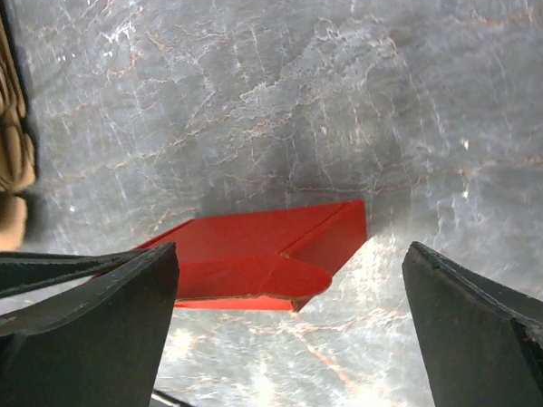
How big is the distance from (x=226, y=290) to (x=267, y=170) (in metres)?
0.109

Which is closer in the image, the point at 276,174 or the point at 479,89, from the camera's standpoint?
the point at 479,89

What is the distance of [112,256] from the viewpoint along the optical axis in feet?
0.637

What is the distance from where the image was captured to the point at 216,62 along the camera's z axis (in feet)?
0.812

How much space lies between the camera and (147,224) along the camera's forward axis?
1.038 feet

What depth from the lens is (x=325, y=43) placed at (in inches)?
8.10

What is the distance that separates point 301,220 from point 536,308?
5.03 inches

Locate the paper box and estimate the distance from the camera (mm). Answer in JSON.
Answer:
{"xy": [261, 246], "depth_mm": 174}

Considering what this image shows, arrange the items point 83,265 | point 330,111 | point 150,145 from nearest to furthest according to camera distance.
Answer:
point 83,265
point 330,111
point 150,145

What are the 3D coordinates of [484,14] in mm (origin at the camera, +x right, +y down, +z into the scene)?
(92, -82, 163)

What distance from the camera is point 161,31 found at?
10.54 inches

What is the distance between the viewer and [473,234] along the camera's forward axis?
18.3cm

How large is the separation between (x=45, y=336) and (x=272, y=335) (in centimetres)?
20.9

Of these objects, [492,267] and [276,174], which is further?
[276,174]

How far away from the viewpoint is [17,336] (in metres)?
0.066

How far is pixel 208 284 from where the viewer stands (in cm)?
15.6

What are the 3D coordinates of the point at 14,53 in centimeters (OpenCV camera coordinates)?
(-23.5, -13.8, 37.2)

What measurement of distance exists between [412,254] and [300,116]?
4.45 inches
